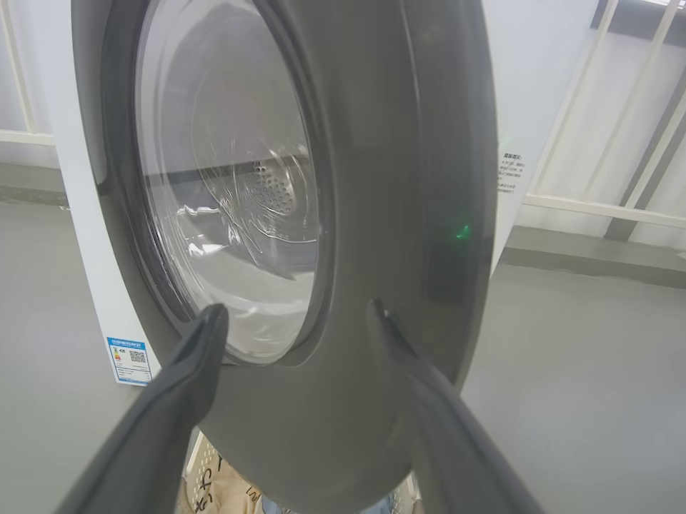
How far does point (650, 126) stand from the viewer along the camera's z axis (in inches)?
48.07

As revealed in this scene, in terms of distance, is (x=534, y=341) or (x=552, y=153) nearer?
(x=534, y=341)

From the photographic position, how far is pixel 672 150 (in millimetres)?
1248

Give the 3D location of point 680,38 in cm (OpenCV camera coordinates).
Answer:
(100.5, -64.9, 106.5)

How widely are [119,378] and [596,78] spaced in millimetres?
1508

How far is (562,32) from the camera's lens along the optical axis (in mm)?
359

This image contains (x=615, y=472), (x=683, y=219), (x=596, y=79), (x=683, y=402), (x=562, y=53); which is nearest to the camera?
(x=562, y=53)

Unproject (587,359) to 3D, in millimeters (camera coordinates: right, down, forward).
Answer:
(577, 243, 891)

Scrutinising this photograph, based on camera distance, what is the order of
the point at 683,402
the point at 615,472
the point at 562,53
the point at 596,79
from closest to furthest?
the point at 562,53 < the point at 615,472 < the point at 683,402 < the point at 596,79

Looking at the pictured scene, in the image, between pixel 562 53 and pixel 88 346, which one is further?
pixel 88 346

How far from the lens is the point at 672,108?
1.18 meters

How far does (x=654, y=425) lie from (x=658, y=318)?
0.53 m

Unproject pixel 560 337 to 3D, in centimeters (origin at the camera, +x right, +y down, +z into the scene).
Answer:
(55.5, 20.6, 96.0)

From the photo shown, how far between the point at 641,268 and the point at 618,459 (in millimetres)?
934

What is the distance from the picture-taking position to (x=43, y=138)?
1.08 m

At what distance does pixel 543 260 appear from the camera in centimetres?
131.5

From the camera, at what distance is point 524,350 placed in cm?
88.6

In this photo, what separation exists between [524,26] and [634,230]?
4.827 feet

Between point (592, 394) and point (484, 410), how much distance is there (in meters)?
0.27

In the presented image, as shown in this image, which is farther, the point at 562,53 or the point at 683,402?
the point at 683,402

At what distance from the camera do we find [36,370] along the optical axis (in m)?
0.59

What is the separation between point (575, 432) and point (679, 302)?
878mm

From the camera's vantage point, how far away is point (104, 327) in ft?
1.72
